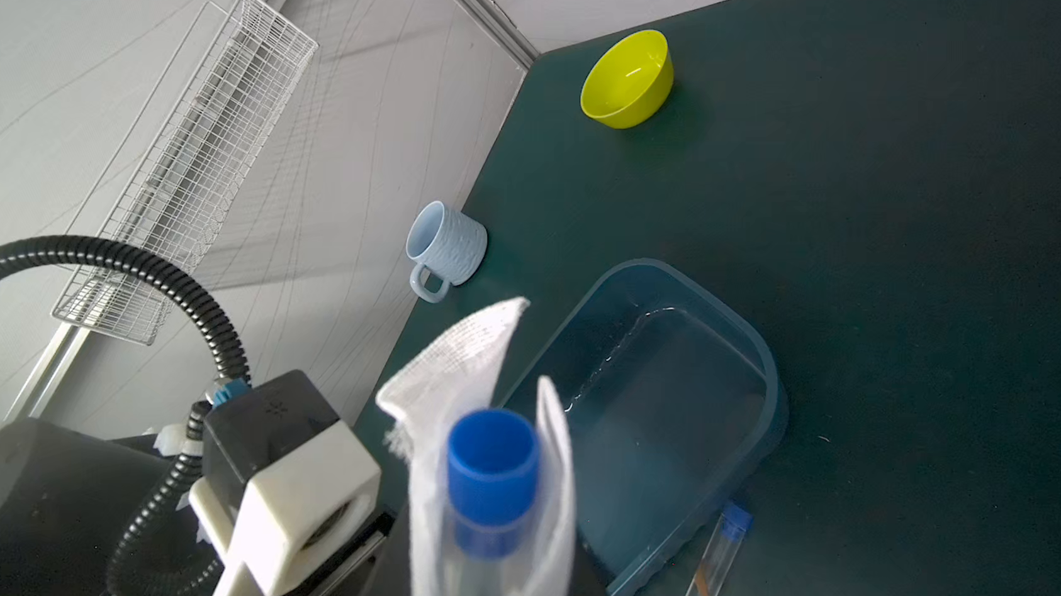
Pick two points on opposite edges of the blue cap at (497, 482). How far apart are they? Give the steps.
Physical span ≈ 1.6 cm
Opposite edges: (447, 481), (536, 483)
Span in the image = √((536 − 447)² + (483 − 481)²) = 89 px
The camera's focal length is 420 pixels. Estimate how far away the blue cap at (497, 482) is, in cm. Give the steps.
Distance = focal length × physical span / span in the image = 420 × 1.6 / 89 = 7.6 cm
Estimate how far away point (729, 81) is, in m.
0.45
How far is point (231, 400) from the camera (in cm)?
12.9
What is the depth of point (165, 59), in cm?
54.3
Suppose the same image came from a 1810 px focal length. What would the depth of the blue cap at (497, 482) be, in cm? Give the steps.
Distance = focal length × physical span / span in the image = 1810 × 1.6 / 89 = 32.5 cm
